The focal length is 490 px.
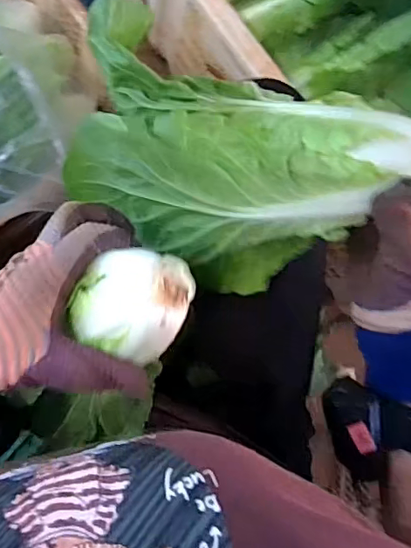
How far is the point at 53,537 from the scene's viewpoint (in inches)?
9.05

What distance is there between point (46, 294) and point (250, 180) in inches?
5.73

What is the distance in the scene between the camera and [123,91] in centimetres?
31.5

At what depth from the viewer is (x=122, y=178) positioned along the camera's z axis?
350 mm

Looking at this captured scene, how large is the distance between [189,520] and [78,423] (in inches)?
6.23

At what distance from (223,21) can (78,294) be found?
0.34 m

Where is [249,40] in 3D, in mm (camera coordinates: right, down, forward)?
(40, -239, 485)

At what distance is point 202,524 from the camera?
9.29 inches

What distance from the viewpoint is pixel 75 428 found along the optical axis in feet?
1.22

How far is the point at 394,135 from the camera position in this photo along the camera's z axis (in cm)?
31.3

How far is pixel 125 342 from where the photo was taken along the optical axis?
0.29m

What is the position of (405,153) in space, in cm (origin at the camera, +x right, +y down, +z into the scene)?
(11.5, -7.6, 31.0)

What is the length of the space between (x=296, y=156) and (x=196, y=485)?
0.19 m

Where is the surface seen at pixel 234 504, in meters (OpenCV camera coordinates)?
(0.009, 0.101, 0.242)

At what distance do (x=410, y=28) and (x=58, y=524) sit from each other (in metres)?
0.57

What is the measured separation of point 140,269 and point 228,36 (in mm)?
320

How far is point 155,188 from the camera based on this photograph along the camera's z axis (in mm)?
346

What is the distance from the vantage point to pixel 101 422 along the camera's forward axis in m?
0.36
